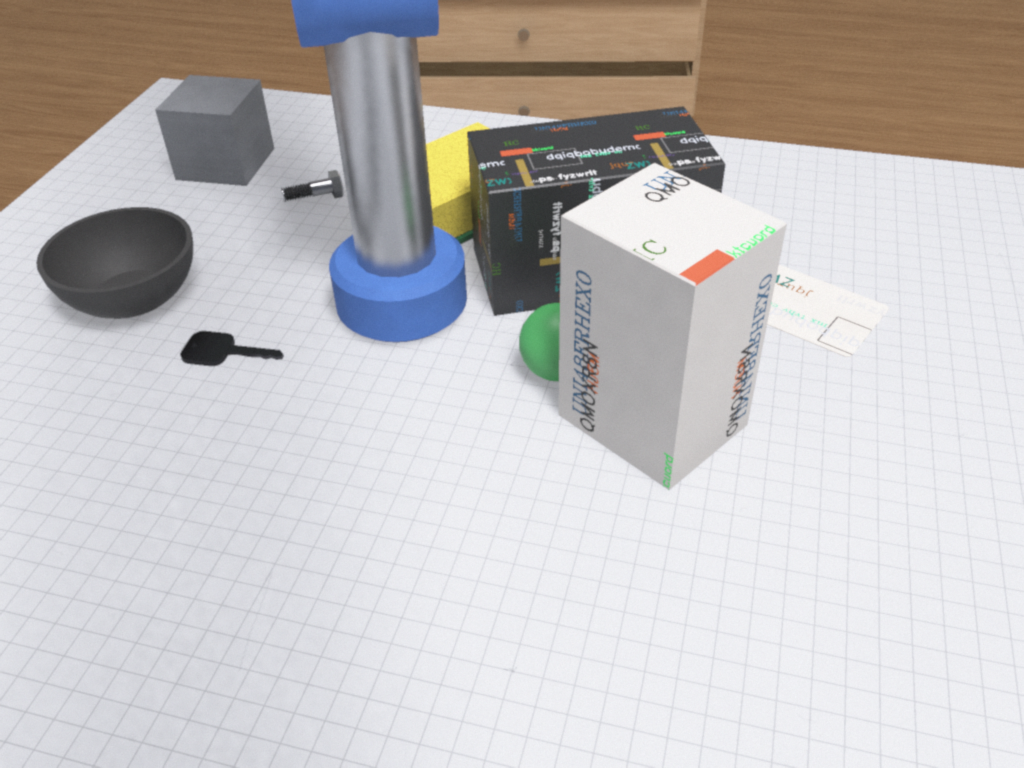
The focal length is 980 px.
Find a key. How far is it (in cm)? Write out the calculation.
Pixel: (219, 349)
Opposite edges: (183, 348), (267, 348)
Size in the image = 267 - 183 = 84 px
Actual size ≈ 4.5 cm
Distance from the camera = focal length × actual size / size in the image = 980 × 4.5 / 84 = 52.5 cm
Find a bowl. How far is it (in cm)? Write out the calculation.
Pixel: (118, 261)
Opposite edges: (40, 275), (192, 253)
Size in the image = √((192 - 40)² + (275 - 253)²) = 154 px
Actual size ≈ 8.3 cm
Distance from the camera = focal length × actual size / size in the image = 980 × 8.3 / 154 = 52.8 cm
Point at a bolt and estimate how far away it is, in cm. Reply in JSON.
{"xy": [316, 188], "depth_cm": 63.2}
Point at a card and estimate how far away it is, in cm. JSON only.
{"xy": [822, 312], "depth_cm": 54.0}
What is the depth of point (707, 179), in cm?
51.3
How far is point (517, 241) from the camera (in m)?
0.52
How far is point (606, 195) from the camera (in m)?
0.42
